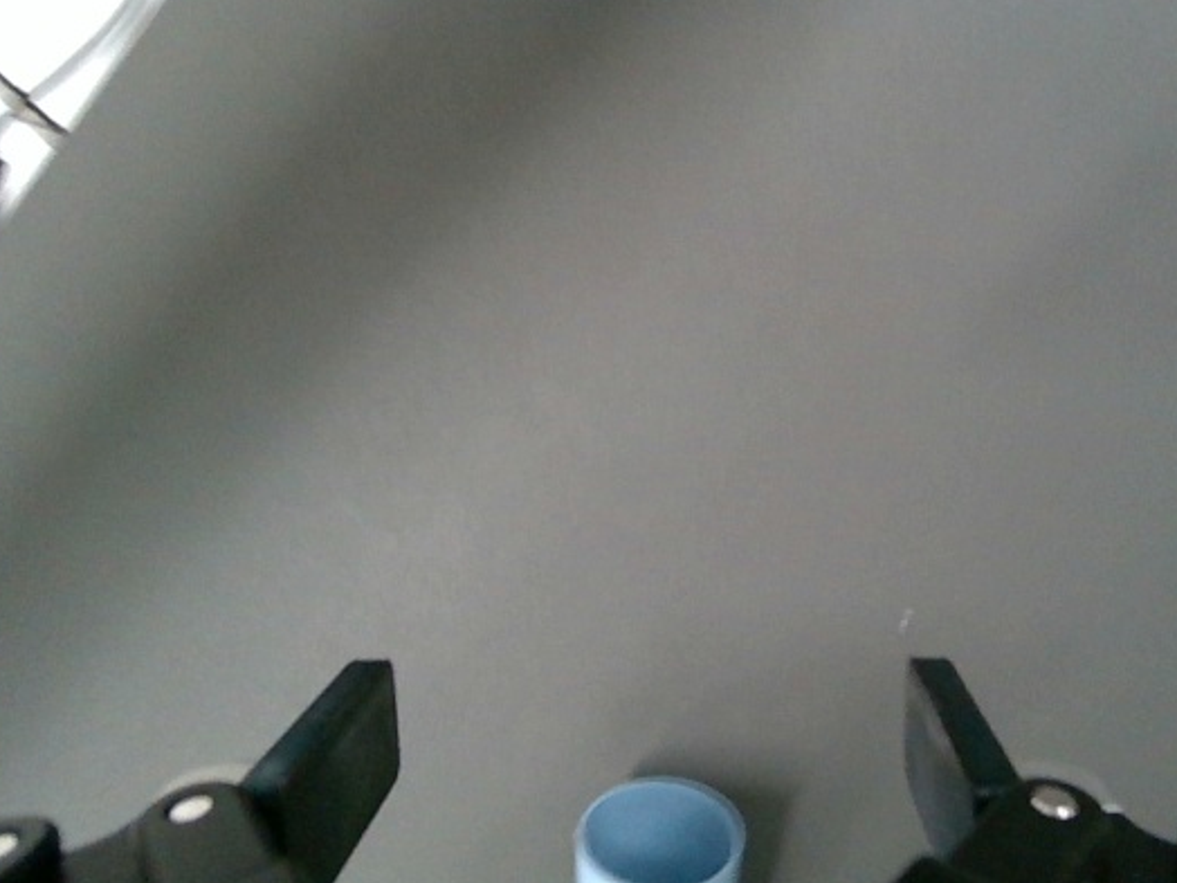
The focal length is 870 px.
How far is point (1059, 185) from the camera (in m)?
0.400
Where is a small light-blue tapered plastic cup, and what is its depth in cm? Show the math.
Pixel: (663, 839)
Endpoints: (576, 848), (742, 848)
Span in pixels = 742 - 576 = 166 px
Actual span ~ 7.6 cm
Depth = focal length * actual span / span in pixels = 870 * 7.6 / 166 = 39.8 cm
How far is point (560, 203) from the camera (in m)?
0.429
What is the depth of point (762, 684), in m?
0.441
